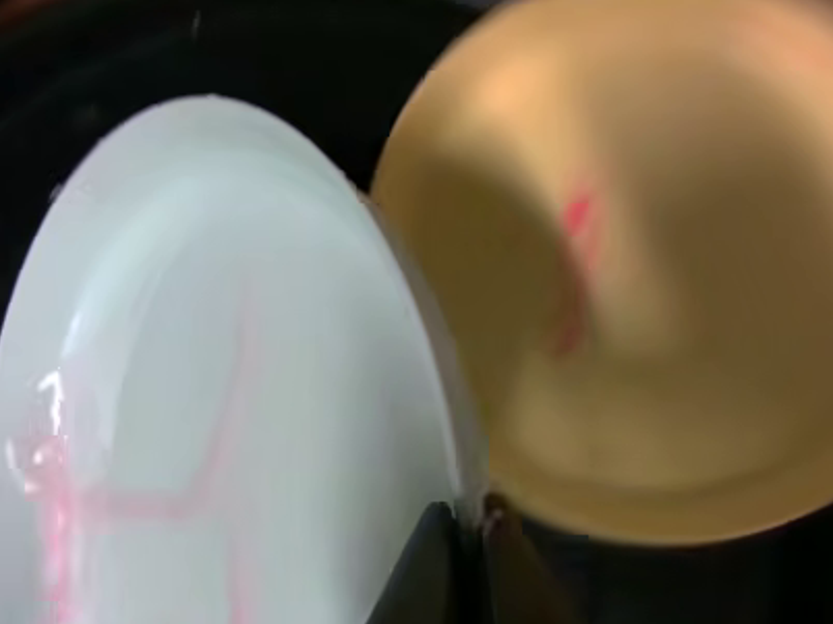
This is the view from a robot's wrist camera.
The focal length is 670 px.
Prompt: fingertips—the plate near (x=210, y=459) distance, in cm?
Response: About 5.1 cm.

